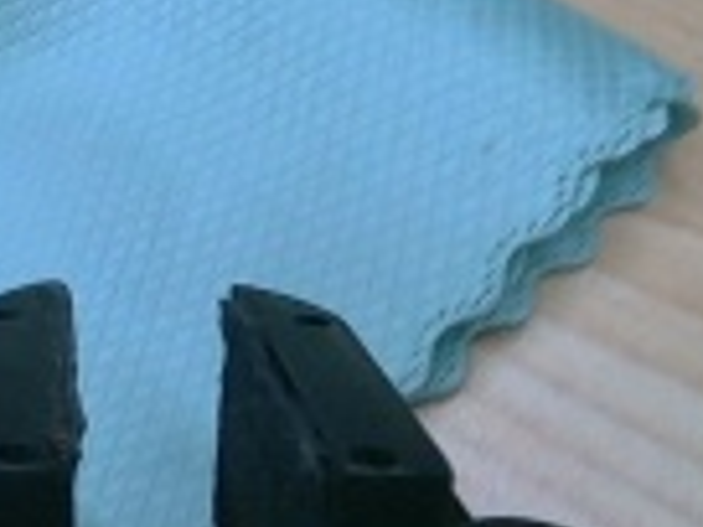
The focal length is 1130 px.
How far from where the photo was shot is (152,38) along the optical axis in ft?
0.593

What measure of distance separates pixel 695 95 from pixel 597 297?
0.130 feet

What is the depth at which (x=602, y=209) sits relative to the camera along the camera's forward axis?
0.548 feet

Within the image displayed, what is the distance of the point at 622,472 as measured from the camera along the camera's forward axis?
0.472 feet

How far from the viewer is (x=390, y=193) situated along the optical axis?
16.6 centimetres

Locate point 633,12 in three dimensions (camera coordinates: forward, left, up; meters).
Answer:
(0.193, -0.041, 0.038)

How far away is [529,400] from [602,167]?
38 mm

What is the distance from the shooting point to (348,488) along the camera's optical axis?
0.241 ft

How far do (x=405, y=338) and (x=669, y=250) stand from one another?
0.039 metres

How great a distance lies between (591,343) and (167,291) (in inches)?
2.15

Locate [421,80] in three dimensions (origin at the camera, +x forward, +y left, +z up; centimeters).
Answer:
(17.5, -0.9, 2.7)

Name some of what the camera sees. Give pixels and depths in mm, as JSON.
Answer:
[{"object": "cloth", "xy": [178, 116], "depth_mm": 175}]

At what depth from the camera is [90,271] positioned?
156 mm

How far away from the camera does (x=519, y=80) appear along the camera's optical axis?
0.174 meters

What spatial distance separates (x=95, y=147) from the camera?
17.1cm
